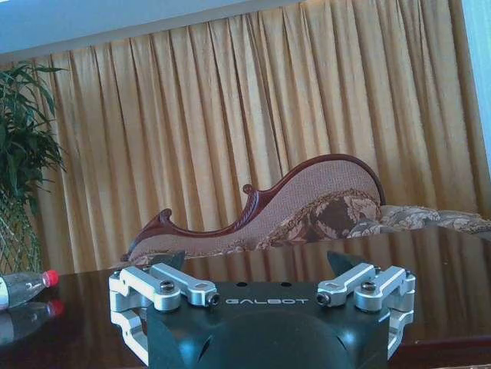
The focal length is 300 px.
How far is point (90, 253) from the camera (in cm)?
256.7
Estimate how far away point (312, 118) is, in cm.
241.5
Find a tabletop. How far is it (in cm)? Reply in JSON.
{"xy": [430, 276], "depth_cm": 42.2}
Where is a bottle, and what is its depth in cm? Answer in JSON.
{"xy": [24, 285], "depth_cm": 57.2}
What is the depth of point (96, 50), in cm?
255.4
